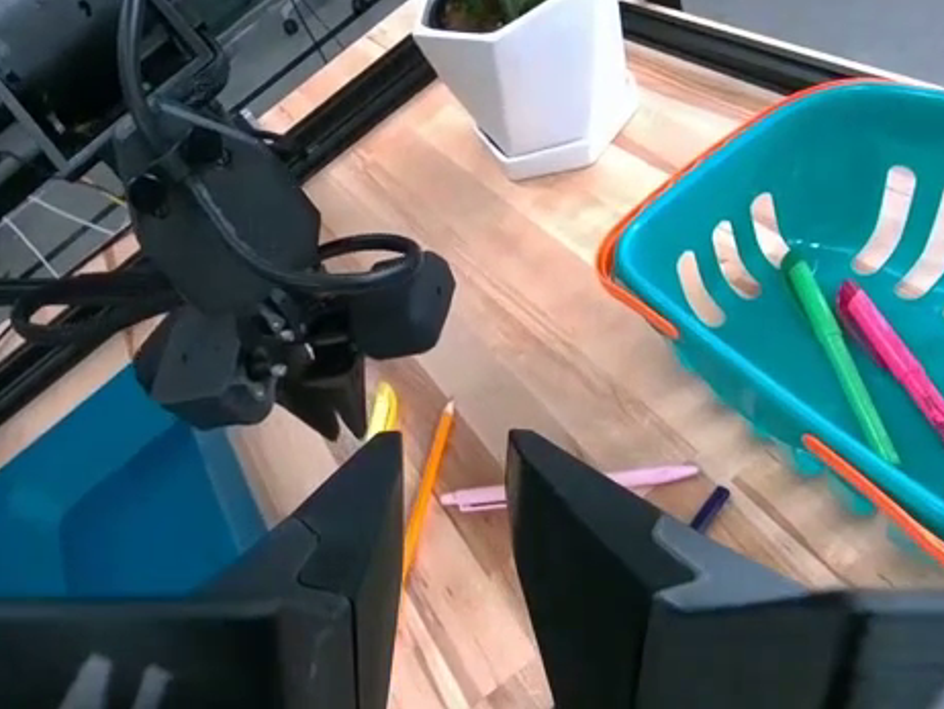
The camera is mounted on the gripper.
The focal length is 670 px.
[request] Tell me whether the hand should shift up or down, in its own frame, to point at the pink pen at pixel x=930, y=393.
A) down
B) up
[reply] A
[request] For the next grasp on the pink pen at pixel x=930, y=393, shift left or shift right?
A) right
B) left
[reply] A
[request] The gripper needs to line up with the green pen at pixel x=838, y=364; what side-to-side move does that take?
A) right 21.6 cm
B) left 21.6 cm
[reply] A
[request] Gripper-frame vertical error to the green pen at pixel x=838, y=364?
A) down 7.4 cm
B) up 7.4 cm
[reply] A
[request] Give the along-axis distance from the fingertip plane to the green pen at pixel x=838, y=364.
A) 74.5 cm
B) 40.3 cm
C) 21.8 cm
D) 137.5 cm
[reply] C
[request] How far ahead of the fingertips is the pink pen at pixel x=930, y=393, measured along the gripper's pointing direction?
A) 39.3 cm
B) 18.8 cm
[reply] B
